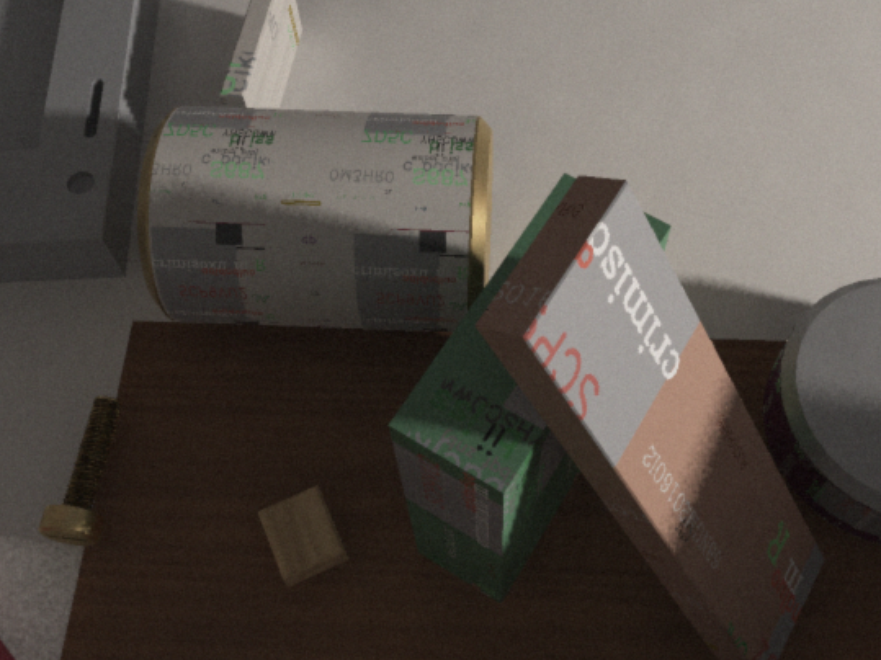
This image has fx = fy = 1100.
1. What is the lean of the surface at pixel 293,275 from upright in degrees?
29°
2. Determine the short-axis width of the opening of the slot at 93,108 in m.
0.005 metres
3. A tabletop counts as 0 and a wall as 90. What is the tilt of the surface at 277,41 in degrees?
90°
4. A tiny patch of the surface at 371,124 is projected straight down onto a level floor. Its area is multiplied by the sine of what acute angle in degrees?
62°
